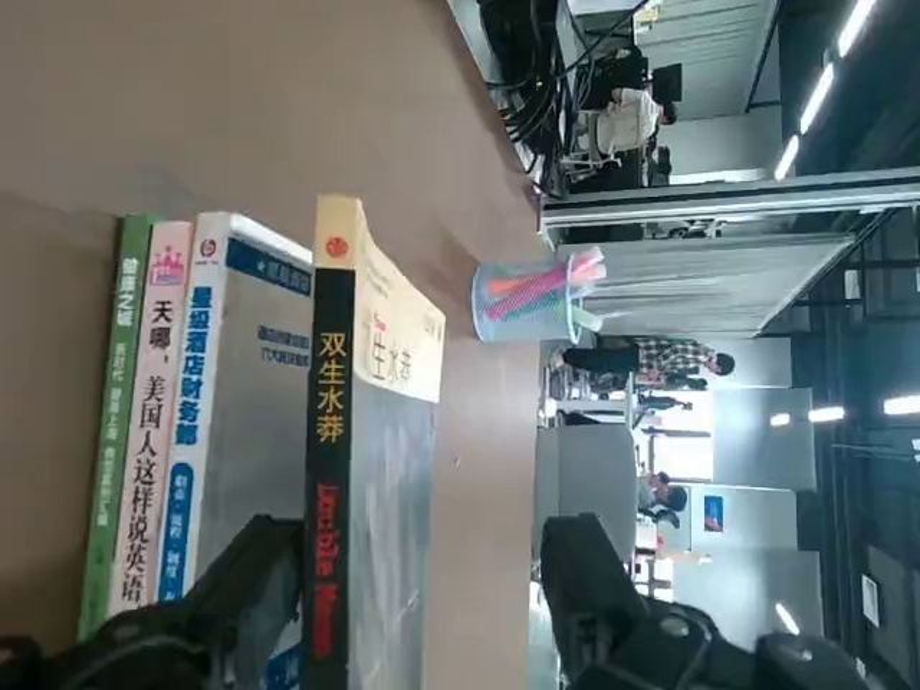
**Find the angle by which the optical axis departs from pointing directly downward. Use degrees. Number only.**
71

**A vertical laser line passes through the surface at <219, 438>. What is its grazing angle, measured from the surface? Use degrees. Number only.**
88

